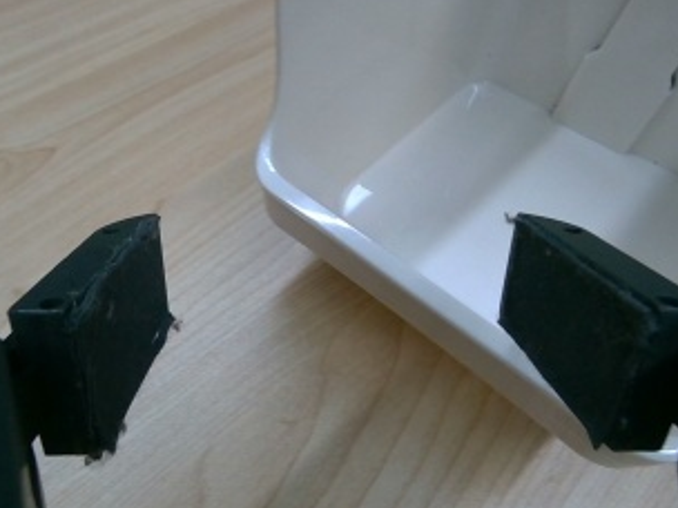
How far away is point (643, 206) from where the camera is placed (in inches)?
8.47

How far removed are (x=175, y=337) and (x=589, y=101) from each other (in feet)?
0.681

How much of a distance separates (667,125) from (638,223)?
45mm

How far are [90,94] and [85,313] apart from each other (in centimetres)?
21.7

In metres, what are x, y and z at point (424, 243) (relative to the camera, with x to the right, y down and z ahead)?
(0.034, -0.004, 0.199)

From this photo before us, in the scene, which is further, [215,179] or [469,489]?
[215,179]

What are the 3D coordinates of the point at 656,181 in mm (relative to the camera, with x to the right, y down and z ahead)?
(139, -32, 222)

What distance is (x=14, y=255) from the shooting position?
0.609 ft

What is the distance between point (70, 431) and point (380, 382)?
0.373ft

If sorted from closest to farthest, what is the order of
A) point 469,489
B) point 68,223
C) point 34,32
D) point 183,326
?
point 469,489
point 183,326
point 68,223
point 34,32

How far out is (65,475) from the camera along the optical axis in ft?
0.468

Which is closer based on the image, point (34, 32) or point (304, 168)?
point (304, 168)

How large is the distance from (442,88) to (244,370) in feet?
0.527

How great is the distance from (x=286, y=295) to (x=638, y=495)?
0.130m

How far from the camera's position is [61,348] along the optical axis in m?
0.066

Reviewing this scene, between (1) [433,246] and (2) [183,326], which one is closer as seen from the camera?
(2) [183,326]

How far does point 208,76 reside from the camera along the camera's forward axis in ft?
0.838

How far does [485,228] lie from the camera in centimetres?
20.5

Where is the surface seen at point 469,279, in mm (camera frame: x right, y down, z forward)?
(50, 10, 192)

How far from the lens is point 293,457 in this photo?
5.99 inches

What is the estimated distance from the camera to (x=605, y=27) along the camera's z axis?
0.210 m

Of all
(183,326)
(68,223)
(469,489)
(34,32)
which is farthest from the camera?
(34,32)

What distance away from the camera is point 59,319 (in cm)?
6.5
